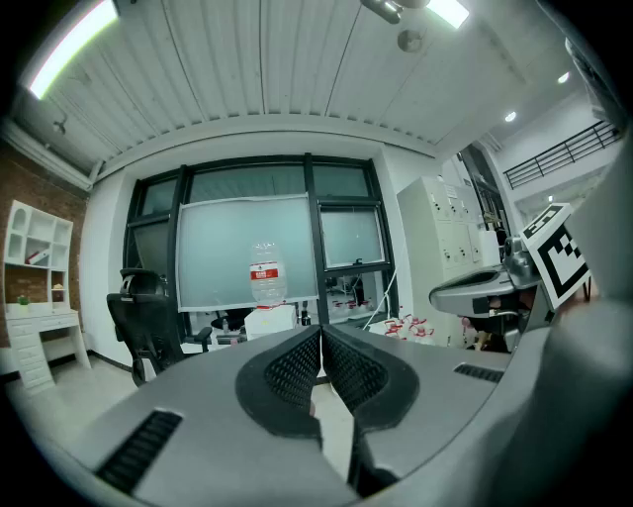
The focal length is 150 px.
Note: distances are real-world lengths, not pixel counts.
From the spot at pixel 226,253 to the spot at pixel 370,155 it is 2.20 meters.
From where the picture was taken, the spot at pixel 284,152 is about 1.65 meters away.
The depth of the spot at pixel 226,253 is 1.46 meters.
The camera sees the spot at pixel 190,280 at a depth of 1.35 meters.
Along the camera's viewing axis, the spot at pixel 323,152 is 1.72 meters out.
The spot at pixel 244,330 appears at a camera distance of 1.23 meters.
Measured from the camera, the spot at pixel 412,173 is 1.66 meters away.
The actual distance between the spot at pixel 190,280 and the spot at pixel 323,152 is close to 2.22 meters.
